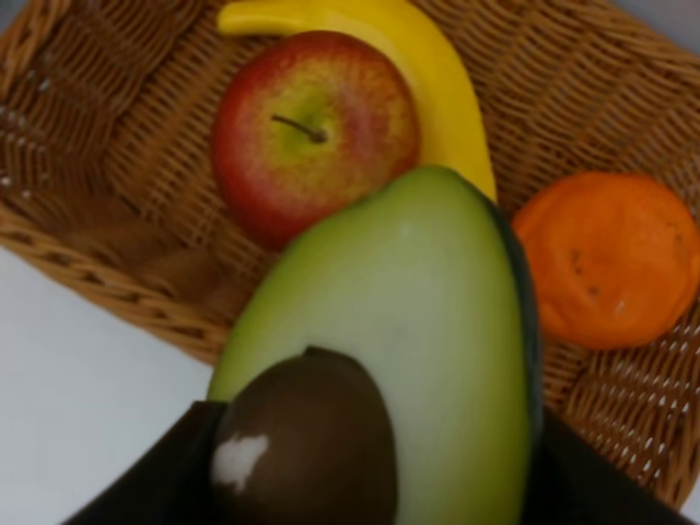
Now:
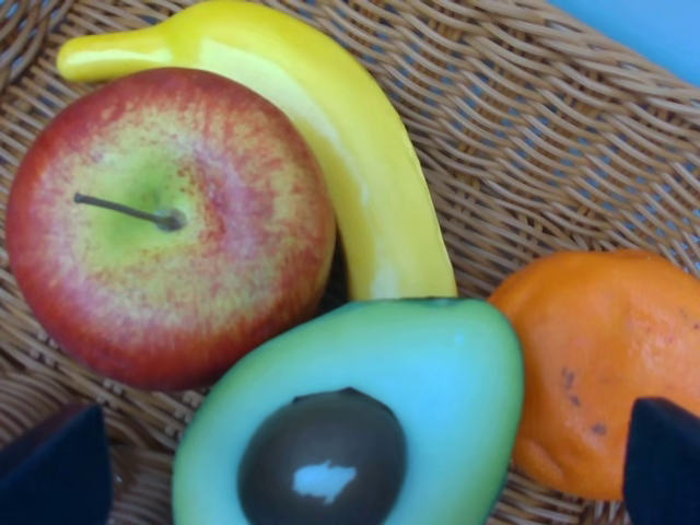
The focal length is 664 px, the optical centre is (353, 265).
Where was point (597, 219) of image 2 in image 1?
[609, 153]
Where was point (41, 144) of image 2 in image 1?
[241, 82]
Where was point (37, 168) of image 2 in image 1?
[240, 99]
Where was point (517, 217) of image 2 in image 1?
[549, 150]
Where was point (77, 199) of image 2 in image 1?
[273, 118]
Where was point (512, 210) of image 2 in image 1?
[545, 145]
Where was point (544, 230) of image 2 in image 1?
[568, 161]
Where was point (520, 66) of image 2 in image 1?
[560, 33]
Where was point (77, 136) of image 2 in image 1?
[266, 77]
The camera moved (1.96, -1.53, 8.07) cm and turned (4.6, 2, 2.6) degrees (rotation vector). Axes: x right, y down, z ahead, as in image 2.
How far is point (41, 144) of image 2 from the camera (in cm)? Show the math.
Same point in image 1: (241, 82)
Lens distortion: small
Corrected for the turn = (241, 82) rotated by (-4.6, -2, -2.6) degrees = (212, 143)
Disparity in x = 212 − 41 = 171 px
Pixels from centre = 212 − 353 = -141 px
Depth = (focal length × move right − pixels from centre × move ahead) ÷ disparity = (664 × 1.96 − (-141) × 8.07) ÷ 171 = (1301.44 − (-1137.87)) ÷ 171 = 2439.31 ÷ 171 = 14.3 cm
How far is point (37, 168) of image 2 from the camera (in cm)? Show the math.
Same point in image 1: (240, 99)
Lens distortion: small
Corrected for the turn = (240, 99) rotated by (-4.6, -2, -2.6) degrees = (212, 159)
Disparity in x = 212 − 37 = 175 px
Pixels from centre = 212 − 353 = -141 px
Depth = (focal length × move right − pixels from centre × move ahead) ÷ disparity = (664 × 1.96 − (-141) × 8.07) ÷ 175 = (1301.44 − (-1137.87)) ÷ 175 = 2439.31 ÷ 175 = 13.9 cm
